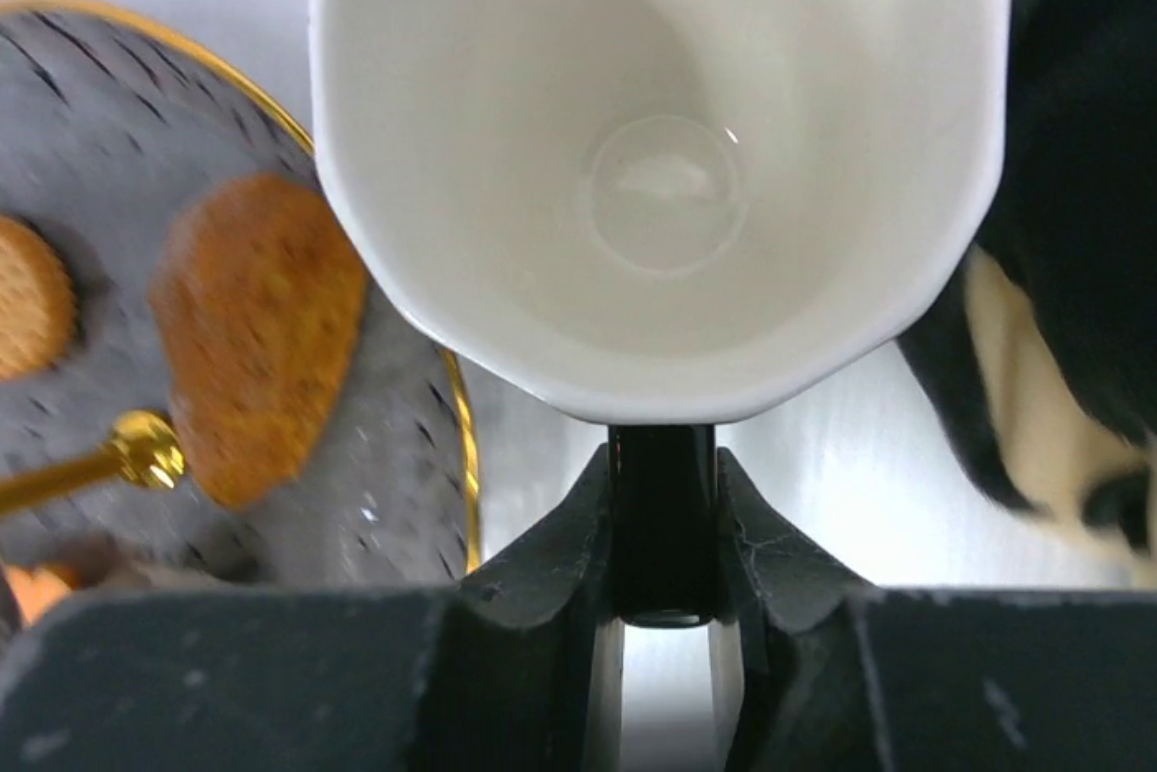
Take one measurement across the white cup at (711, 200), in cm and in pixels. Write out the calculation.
Real span ≈ 7.8 cm
Edges: (329, 200), (989, 200)
Span in pixels = 989 − 329 = 660 px
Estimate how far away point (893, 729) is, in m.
0.03
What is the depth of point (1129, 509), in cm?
17.2
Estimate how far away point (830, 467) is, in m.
0.21
